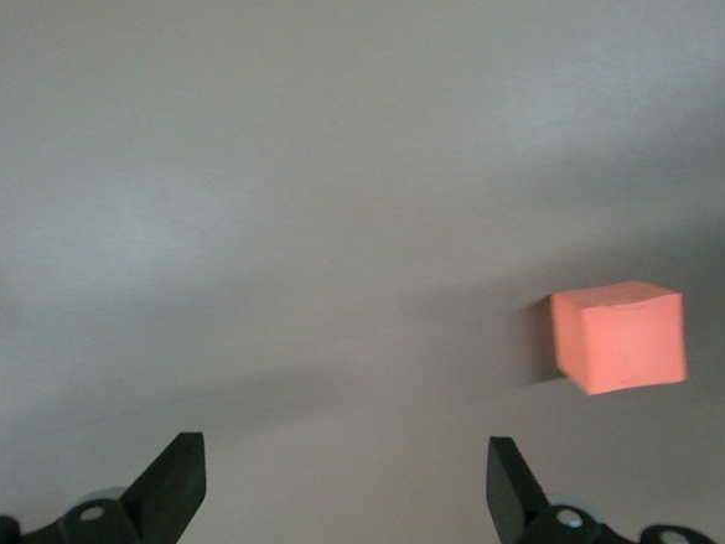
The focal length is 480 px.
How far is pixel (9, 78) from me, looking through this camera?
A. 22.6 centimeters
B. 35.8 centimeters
B.
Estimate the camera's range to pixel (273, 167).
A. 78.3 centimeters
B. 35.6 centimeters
B.
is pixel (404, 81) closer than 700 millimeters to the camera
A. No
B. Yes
B.
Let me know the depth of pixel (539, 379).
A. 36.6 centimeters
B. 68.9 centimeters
A.
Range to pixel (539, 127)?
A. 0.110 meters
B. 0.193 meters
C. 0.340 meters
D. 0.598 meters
C.
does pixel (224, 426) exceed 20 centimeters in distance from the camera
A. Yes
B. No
A.
